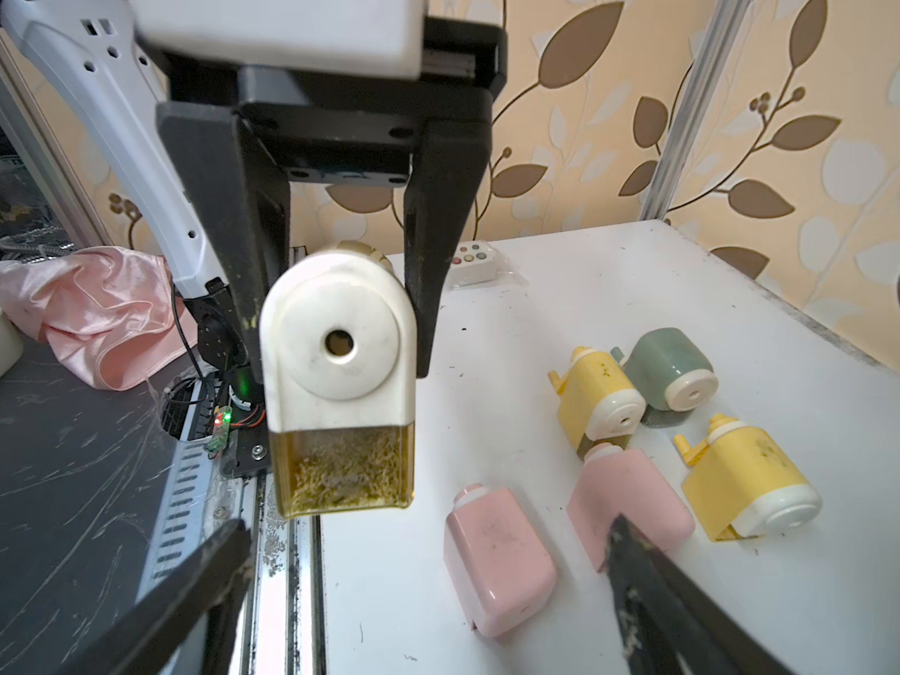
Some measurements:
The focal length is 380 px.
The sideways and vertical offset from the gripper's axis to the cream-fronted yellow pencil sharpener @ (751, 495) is 0.24 meters to the right and 0.14 meters down.
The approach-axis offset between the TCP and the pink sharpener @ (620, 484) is 0.14 meters.
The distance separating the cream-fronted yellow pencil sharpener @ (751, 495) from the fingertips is 0.31 meters.
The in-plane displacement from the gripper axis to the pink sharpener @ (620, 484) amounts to 0.14 meters to the right and 0.13 meters down.
